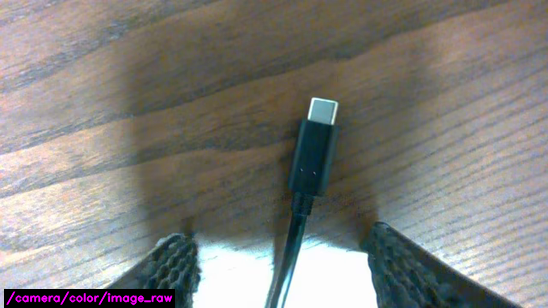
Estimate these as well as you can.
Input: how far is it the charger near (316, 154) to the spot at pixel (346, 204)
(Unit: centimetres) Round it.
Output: About 2 cm.
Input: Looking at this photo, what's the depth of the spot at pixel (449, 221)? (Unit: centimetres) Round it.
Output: About 10 cm.
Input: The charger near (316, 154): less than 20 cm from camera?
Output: Yep.
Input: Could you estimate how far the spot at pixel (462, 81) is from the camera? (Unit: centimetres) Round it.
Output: About 9 cm.
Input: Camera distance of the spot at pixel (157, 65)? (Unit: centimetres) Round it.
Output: About 9 cm.
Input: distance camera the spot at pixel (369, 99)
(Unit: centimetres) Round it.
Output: About 9 cm.
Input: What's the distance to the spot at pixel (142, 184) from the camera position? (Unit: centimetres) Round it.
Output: About 10 cm.
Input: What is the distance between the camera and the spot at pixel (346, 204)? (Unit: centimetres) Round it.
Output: About 10 cm.
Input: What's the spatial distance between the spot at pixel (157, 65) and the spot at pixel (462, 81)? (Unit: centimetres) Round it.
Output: About 10 cm.
